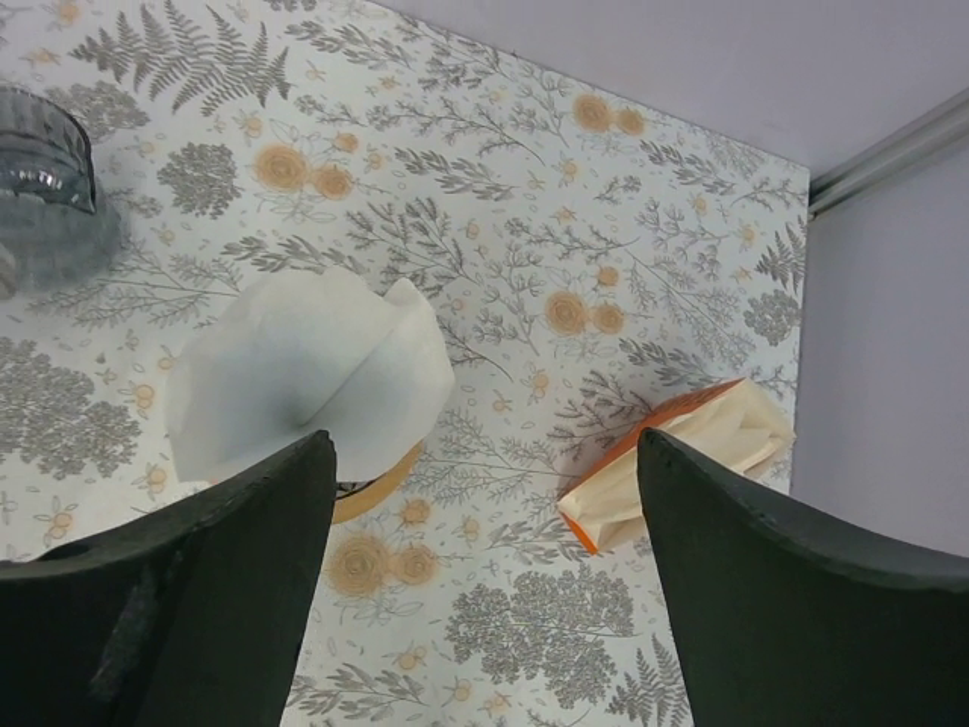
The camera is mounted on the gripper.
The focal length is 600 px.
Where in the image do you see a white paper coffee filter, and how far from the camera (in cm)?
[311, 371], 29 cm
